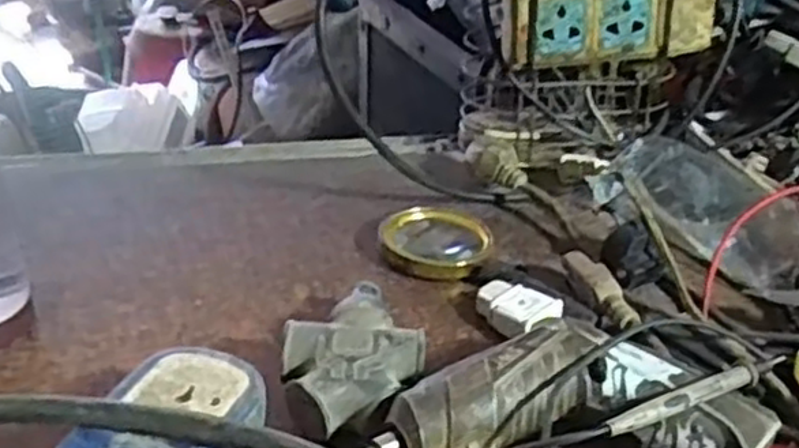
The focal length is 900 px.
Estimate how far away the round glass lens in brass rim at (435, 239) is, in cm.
54.8
